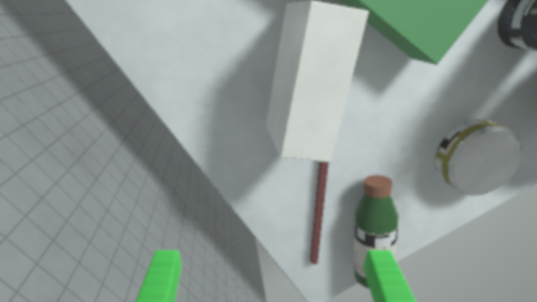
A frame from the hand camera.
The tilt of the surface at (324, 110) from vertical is 90°.
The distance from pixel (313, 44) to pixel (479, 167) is 259 mm.
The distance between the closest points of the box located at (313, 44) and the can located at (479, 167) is 161 mm.
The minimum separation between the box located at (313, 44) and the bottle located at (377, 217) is 87 mm.
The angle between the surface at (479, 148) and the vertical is 90°.
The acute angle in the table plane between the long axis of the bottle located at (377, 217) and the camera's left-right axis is 85°.
